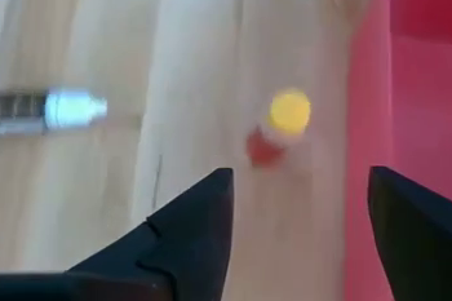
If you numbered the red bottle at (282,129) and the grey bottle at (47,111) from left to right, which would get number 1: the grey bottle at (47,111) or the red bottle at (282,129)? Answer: The grey bottle.
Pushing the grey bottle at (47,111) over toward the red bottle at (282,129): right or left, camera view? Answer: Right.
